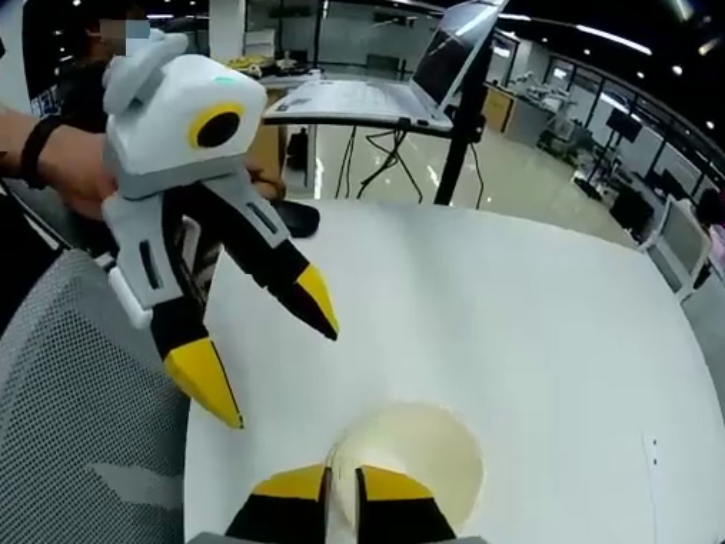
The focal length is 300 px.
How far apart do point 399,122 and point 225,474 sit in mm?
451

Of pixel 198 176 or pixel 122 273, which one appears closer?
pixel 122 273

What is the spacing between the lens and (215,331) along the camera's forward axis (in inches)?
11.01

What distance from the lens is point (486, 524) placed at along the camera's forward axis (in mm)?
178

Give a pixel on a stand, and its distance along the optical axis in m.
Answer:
(382, 90), 0.532 m

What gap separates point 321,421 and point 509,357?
0.744 feet

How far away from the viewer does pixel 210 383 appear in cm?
11.5

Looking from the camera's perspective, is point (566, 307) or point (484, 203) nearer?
point (566, 307)

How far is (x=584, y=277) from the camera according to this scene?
0.462 m

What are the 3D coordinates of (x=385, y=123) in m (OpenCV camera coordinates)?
(0.034, -0.209, 0.381)

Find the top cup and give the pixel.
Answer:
(406, 454)

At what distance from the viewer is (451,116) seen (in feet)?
1.677

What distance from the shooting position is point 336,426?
233mm

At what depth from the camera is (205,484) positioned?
17.3 centimetres

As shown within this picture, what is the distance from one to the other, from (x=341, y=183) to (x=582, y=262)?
163.5 cm

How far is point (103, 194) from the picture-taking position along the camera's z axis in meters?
0.118

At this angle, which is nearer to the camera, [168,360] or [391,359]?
[168,360]

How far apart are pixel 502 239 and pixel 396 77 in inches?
219.25

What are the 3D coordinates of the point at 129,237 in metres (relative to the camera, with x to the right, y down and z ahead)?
(-0.110, -0.022, 0.112)
